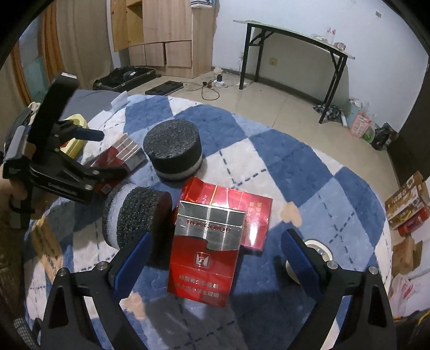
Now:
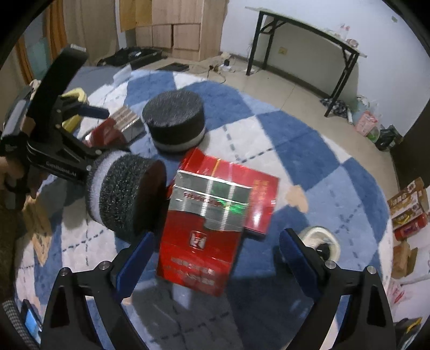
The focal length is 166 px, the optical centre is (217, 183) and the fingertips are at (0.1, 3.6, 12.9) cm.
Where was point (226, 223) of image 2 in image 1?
[226, 244]
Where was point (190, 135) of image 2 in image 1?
[188, 164]
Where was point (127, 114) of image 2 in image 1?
[128, 143]
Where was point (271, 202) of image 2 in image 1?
[265, 221]
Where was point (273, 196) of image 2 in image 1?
[267, 216]
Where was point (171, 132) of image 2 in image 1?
[171, 163]
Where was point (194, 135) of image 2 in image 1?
[192, 163]
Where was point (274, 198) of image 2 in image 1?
[268, 217]
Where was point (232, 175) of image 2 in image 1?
[228, 200]
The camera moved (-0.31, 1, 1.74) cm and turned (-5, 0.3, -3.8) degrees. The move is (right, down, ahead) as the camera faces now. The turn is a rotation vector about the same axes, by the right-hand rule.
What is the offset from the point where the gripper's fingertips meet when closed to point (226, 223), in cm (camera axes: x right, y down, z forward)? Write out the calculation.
Same point in image 1: (226, 244)
Lens distortion: small
Without the rotation = (226, 244) rotated by (5, -0.3, 3.8) degrees = (221, 228)
Parallax in x = 221 - 226 = -5 px, too small to triangulate
Depth ≈ 11.0 cm
Right of the camera = (x - centre x) × depth / focal length = (226 - 217) × 11.0 / 166 = 0.6 cm
Down from the camera = (y - centre y) × depth / focal length = (223 - 183) × 11.0 / 166 = 2.7 cm
From the fingertips = (right, down, depth) - fingertips = (0.6, 2.7, 11.0) - (0.1, 3.6, 12.9) = (0.5, -0.9, -1.9) cm
Between the fingers? maybe
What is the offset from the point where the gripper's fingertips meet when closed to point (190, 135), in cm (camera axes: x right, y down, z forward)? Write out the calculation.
Same point in image 1: (188, 164)
Lens distortion: too large to triangulate
Depth ≈ 16.8 cm
Right of the camera ≈ -2.9 cm
Down from the camera ≈ -5.0 cm
From the fingertips = (right, down, depth) - fingertips = (-2.9, -5.0, 16.8) - (0.1, 3.6, 12.9) = (-3.0, -8.6, 3.9) cm
Between the fingers? no
